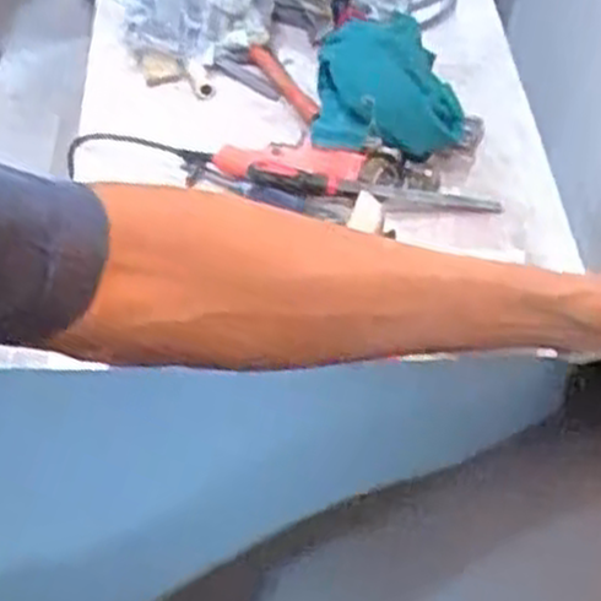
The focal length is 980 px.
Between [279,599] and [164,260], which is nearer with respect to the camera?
[164,260]

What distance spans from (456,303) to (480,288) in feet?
0.045

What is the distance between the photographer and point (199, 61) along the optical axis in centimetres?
145.4

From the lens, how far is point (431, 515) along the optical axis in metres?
0.510

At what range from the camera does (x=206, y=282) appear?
409 mm

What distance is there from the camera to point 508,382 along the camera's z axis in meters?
0.588

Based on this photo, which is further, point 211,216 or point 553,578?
point 553,578

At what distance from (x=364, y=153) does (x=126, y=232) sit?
3.004 feet

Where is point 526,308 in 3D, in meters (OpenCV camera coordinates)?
(0.116, 0.004, 0.494)

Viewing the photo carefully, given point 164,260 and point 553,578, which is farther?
point 553,578

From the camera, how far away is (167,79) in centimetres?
146.5

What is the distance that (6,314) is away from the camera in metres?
0.354

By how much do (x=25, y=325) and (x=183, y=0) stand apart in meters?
1.220

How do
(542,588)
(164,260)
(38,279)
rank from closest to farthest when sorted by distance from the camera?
(38,279), (164,260), (542,588)

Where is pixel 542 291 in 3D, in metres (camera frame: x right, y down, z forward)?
(0.123, -0.004, 0.491)

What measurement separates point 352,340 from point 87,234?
14.1 cm

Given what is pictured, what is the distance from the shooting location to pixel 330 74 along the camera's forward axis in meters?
1.379

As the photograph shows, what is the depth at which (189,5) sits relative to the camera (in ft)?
4.877

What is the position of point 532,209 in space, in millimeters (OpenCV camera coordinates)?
(311, -121, 1297)

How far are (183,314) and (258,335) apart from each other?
1.49 inches

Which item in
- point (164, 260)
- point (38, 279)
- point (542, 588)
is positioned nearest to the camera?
point (38, 279)

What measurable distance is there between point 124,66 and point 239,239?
119.0 cm

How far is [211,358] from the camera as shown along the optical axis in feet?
1.434
